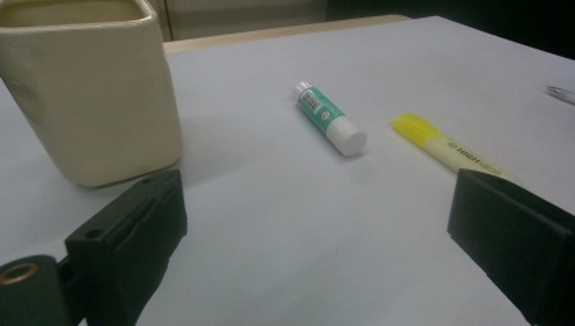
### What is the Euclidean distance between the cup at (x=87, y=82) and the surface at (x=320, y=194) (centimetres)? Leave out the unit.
16.3

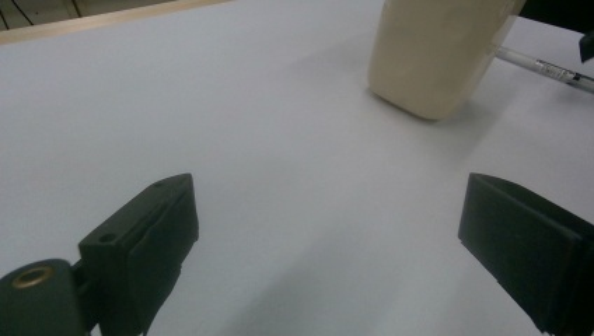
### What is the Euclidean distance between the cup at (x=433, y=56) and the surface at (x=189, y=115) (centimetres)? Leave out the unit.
18.6

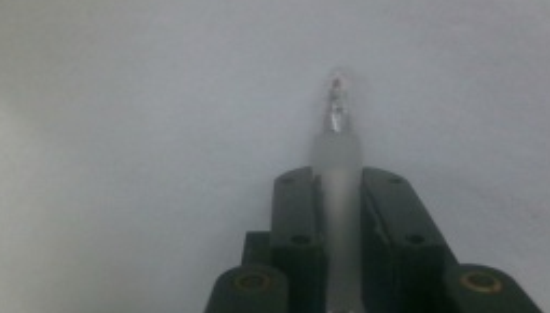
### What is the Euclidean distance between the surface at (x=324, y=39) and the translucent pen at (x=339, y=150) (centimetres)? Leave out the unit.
3.1

